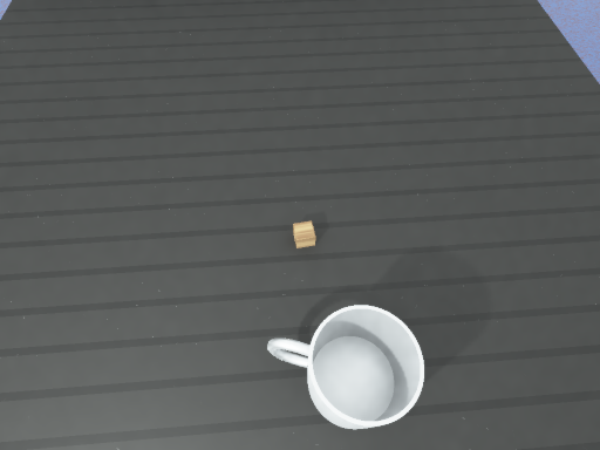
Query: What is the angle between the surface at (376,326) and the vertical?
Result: About 1°
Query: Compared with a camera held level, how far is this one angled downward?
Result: About 59°
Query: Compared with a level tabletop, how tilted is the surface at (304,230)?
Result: About 0°
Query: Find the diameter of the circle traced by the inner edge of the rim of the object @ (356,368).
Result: About 3.5 inches
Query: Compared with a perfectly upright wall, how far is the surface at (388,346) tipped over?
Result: About 1°
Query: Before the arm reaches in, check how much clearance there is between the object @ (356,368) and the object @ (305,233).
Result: About 4.6 inches
